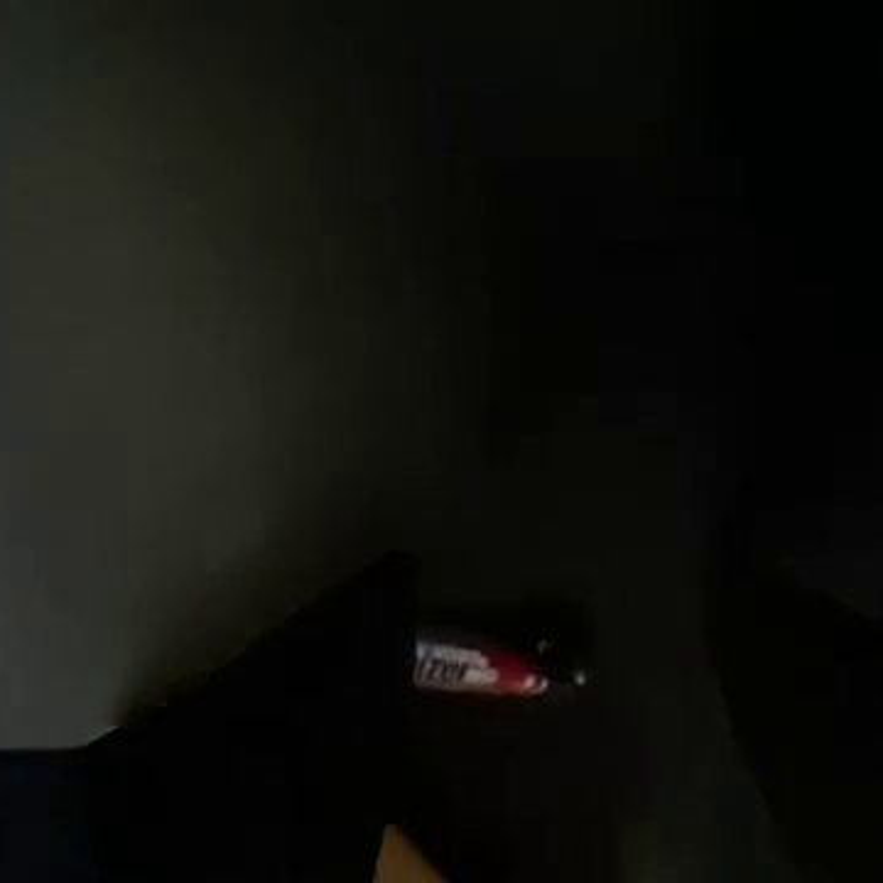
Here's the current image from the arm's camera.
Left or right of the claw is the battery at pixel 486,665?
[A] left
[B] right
A
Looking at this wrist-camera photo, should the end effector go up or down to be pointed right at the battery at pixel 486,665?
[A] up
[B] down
B
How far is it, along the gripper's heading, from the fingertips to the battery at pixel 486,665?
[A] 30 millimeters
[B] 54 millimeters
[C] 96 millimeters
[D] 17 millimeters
D
